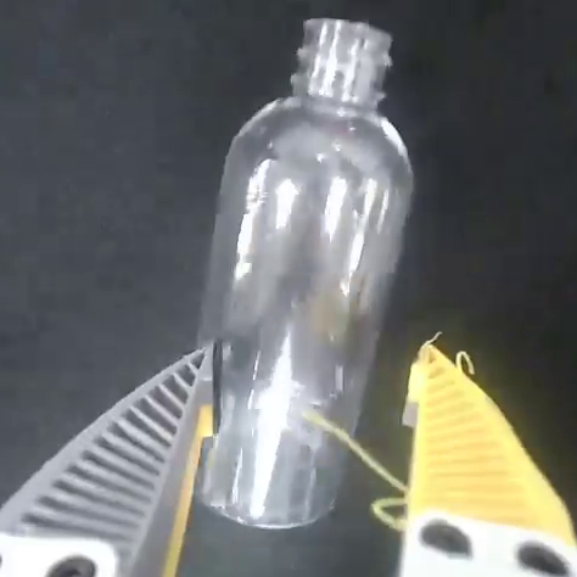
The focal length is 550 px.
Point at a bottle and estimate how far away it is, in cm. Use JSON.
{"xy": [317, 188], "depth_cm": 11.6}
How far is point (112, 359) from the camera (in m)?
0.17
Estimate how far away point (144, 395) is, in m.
0.11
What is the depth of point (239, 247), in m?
0.13
